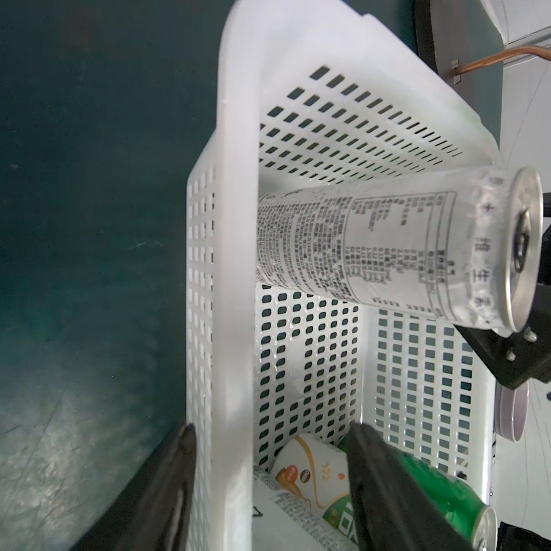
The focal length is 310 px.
From which side should air be blown at the silver-white printed can at <426, 245> to move it toward the photo's middle, right or left?
Answer: Right.
Is the silver-white printed can at <426, 245> lost if only the left half of the frame is kept?
Answer: Yes.
